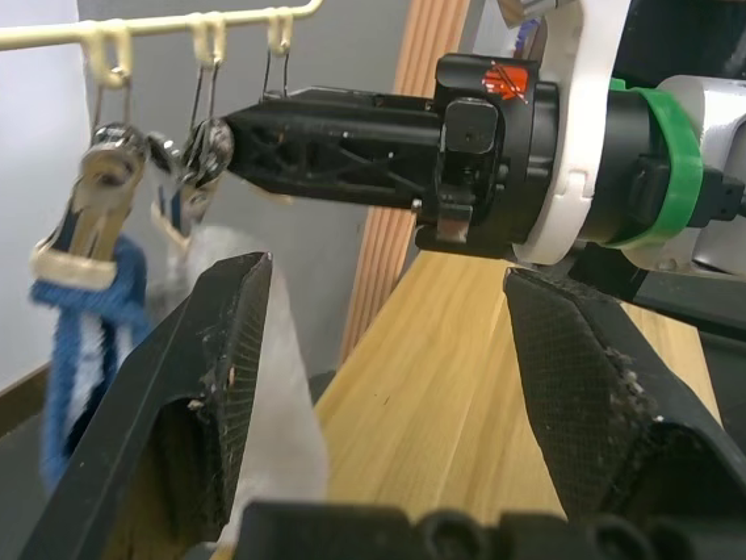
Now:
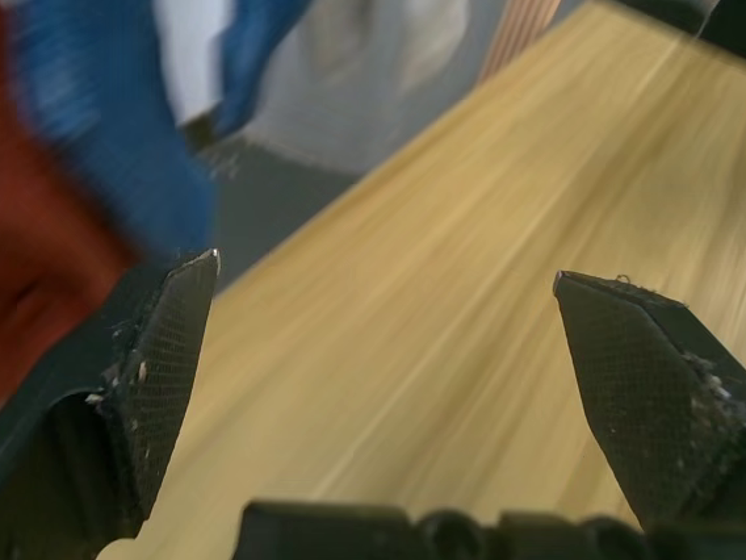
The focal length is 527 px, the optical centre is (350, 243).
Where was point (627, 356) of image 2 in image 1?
on the gripper
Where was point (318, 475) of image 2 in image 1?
out of view
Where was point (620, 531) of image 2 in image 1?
on the gripper
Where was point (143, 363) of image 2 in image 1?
on the gripper
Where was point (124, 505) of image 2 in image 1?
on the gripper
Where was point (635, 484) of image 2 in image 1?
on the gripper
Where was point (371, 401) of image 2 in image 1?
out of view
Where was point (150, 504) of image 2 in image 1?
on the gripper
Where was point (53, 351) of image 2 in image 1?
on the gripper
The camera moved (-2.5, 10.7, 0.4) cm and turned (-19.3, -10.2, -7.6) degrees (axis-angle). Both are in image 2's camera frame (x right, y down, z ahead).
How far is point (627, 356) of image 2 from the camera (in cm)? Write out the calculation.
Same point in image 1: it moves with the camera, so can't triangulate
Depth ≈ 7.9 cm
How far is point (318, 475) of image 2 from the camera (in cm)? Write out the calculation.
Same point in image 1: out of view, so can't triangulate
Depth ≈ 19.7 cm
